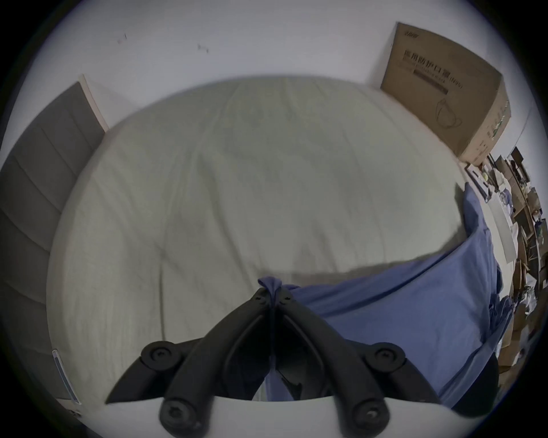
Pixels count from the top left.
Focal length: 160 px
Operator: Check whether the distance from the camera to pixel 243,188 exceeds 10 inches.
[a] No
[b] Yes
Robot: a
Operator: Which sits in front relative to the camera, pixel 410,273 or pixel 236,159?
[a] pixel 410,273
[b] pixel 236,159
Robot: a
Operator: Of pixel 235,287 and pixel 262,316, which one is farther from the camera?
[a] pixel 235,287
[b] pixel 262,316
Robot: a
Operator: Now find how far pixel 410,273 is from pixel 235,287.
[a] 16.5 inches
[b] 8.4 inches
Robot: b
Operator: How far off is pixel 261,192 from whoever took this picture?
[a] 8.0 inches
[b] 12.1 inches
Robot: a
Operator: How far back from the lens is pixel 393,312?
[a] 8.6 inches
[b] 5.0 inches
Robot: b
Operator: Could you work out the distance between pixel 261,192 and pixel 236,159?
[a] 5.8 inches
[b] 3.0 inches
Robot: b
